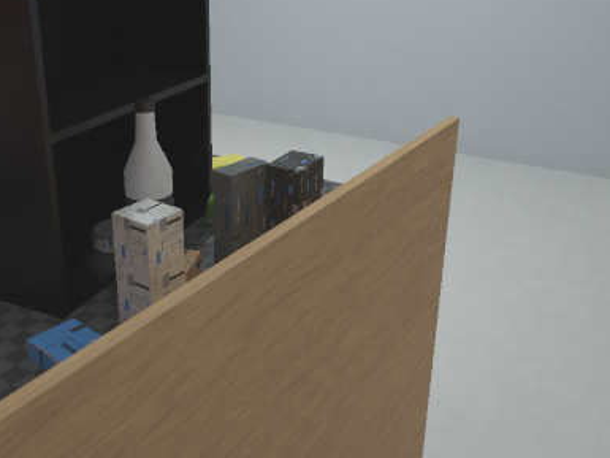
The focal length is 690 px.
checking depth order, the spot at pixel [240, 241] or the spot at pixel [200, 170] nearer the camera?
spot at pixel [240, 241]
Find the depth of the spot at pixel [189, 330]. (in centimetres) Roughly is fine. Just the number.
74
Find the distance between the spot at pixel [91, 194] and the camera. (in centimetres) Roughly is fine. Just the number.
140
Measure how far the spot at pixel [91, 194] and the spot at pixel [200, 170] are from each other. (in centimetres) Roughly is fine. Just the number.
24
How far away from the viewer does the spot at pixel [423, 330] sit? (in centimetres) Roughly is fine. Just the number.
151
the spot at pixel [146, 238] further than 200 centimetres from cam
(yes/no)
No
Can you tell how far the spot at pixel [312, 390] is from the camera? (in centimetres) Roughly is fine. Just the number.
107
